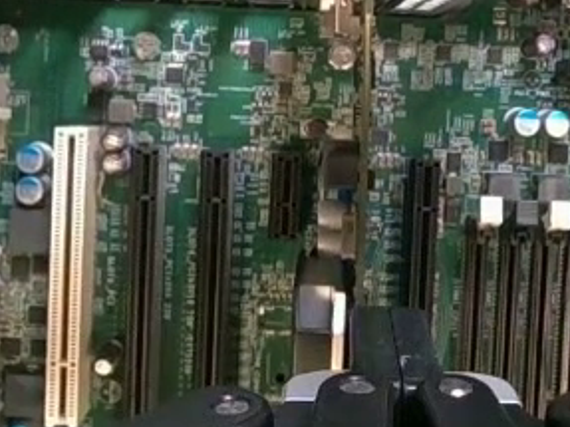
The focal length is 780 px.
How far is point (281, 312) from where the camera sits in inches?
9.54

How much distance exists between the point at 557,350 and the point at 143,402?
12.6cm

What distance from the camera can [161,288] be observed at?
0.24m

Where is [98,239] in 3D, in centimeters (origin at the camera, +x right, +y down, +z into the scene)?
(-5.5, 0.7, 23.8)

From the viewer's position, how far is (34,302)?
0.24 m

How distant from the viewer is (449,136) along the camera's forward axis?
0.773ft

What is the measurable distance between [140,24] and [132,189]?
49mm

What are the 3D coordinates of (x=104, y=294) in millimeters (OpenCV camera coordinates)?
(-54, 24, 240)

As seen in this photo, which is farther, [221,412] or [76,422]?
[76,422]

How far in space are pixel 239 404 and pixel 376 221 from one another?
0.436 ft

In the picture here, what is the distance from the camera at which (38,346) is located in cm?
24.2

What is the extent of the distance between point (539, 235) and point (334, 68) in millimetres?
79

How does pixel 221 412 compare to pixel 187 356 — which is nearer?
pixel 221 412

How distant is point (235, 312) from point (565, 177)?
0.11 meters

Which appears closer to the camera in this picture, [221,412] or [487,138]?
[221,412]

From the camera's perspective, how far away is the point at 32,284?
240 millimetres

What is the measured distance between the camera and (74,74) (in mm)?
234

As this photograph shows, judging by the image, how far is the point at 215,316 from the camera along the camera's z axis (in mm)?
239

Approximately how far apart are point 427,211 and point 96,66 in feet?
0.35

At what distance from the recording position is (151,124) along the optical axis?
0.24m

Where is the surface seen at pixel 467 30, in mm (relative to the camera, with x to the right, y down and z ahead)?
(56, -56, 232)
